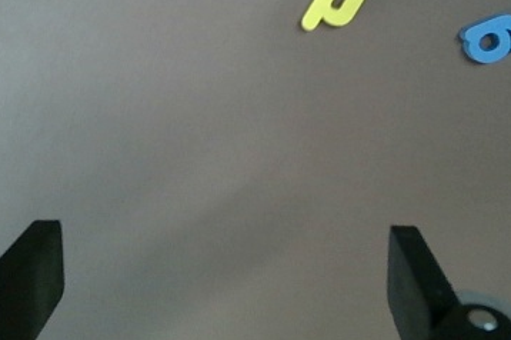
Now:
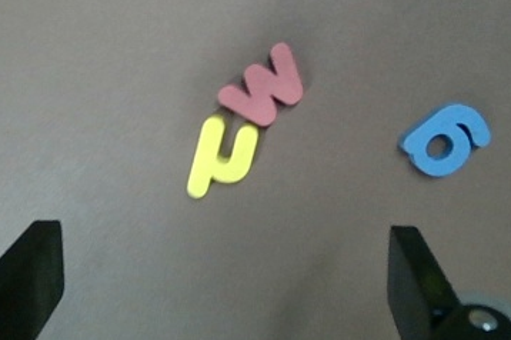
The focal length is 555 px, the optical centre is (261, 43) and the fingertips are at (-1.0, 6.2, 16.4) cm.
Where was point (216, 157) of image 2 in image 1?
[330, 4]
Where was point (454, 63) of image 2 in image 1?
out of view
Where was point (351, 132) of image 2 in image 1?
[430, 13]
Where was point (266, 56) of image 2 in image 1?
out of view
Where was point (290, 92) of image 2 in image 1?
out of view
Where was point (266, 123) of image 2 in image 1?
out of view
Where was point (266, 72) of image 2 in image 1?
out of view
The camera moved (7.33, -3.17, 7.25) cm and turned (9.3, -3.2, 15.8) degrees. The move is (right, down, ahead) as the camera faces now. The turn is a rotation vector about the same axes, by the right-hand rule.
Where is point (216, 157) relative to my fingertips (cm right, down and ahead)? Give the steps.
Match in image 1: (330, 4)
Lens distortion: small
Corrected for the turn = (330, 4) rotated by (-9.3, 3.2, -15.8) degrees = (360, 71)
Shift in x = 360 − 216 = 144 px
Pixels from centre = 360 − 261 = 99 px
Depth = (focal length × move right − pixels from centre × move ahead) ÷ shift = (555 × 7.33 − 99 × 7.25) ÷ 144 = (4068.15 − 717.75) ÷ 144 = 3350.4 ÷ 144 = 23.3 cm
Right of the camera = (x − centre x) × depth ÷ focal length = (216 − 261) × 23.3 ÷ 555 = -1.9 cm
Down from the camera = (y − centre y) × depth ÷ focal length = (157 − 43) × 23.3 ÷ 555 = 4.8 cm
Offset = (right, down, depth) − fingertips = (-1.9, 4.8, 23.3) − (-1.0, 6.2, 16.4) = (-0.9, -1.4, 6.9) cm
Between the fingers? no
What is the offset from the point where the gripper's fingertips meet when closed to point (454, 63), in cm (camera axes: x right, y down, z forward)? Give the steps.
Match in image 1: out of view, so can't triangulate
Estimated depth ≈ 23.3 cm
Right of the camera = (x − centre x) × depth ÷ focal length = (454 − 261) × 23.3 ÷ 555 = 8.1 cm
Down from the camera = (y − centre y) × depth ÷ focal length = (63 − 43) × 23.3 ÷ 555 = 0.8 cm
Offset = (right, down, depth) − fingertips = (8.1, 0.8, 23.3) − (-1.0, 6.2, 16.4) = (9.1, -5.4, 6.9) cm
Between the fingers? no
